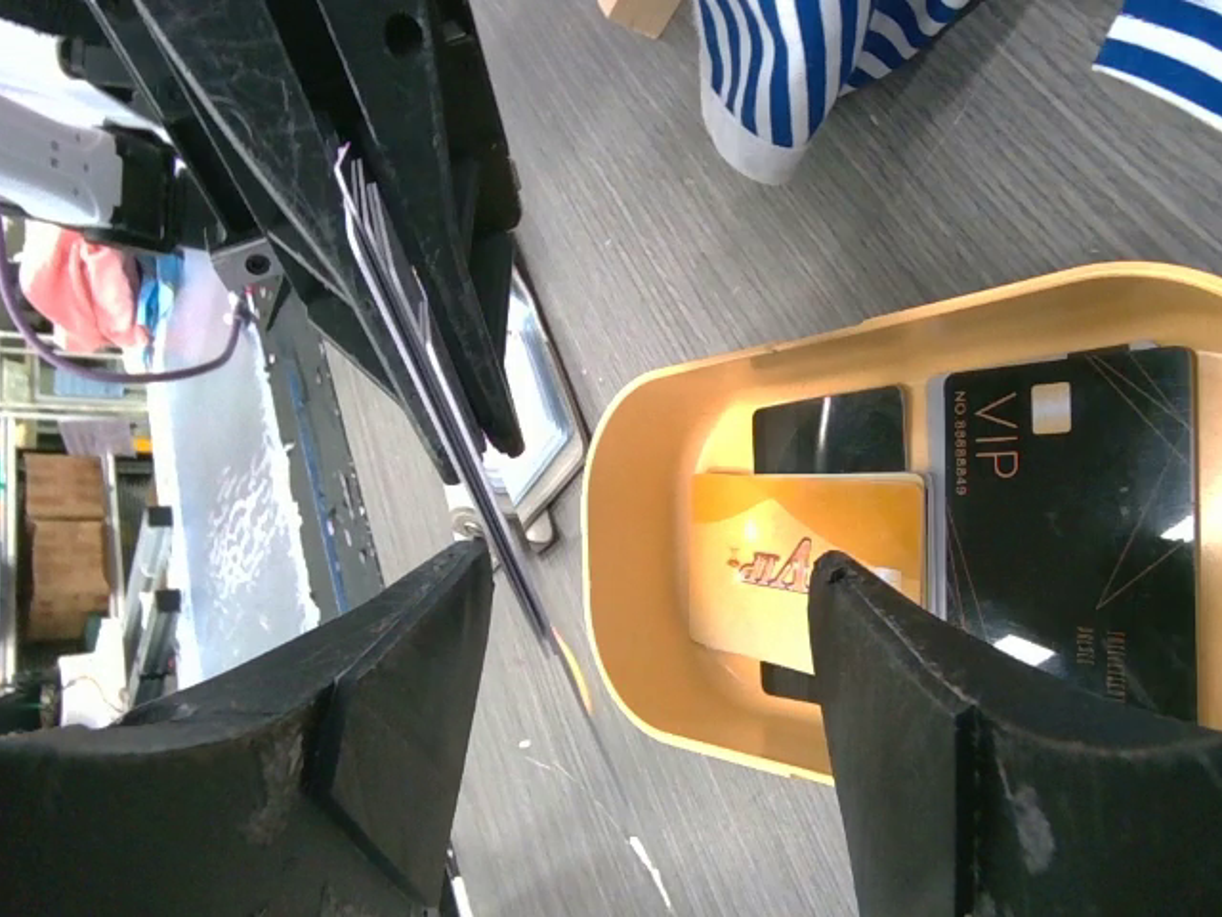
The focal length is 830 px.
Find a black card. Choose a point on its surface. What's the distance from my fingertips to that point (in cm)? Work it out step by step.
Where the fingertips would meet: pixel (645, 569), depth ≈ 14.9 cm
Black card: pixel (1068, 472), depth ≈ 17.8 cm
Ahead = object depth - fingertip depth = 17.8 - 14.9 = 2.9 cm
Right of the fingertips ≈ 9.1 cm
Down from the fingertips ≈ -1.7 cm
Distance = √(ahead² + right² + down²) = √(2.9² + 9.1² + (-1.7)²) = 9.7 cm
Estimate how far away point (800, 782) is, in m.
0.24
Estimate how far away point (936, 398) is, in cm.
20.3
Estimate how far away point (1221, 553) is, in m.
0.16
